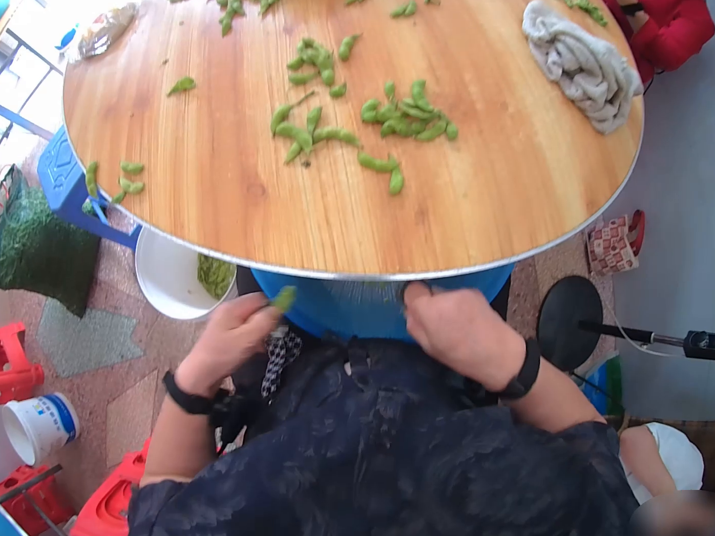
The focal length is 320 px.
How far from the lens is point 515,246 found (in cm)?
30.2

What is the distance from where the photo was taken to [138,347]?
997mm

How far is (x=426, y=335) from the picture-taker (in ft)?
0.97

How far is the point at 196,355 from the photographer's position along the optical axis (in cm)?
28.1

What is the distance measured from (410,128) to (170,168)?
0.26 m

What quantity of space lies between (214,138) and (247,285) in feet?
1.00

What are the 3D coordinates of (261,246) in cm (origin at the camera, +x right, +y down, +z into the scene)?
(-9.1, -2.1, 29.0)

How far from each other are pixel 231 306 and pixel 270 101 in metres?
0.23

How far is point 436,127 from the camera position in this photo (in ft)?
0.98

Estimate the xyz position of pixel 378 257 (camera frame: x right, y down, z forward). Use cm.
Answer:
(2.0, -1.0, 29.4)

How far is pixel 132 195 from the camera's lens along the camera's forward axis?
0.28 m

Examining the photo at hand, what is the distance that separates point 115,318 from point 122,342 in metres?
0.11

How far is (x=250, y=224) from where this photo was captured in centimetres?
29.0

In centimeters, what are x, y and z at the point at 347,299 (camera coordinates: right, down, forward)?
(-1.8, 5.6, 56.0)

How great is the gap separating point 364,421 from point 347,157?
240 millimetres

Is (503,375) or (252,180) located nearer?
(503,375)

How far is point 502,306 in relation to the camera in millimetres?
1068

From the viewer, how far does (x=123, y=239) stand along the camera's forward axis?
0.84 m

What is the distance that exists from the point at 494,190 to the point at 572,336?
1.04 metres
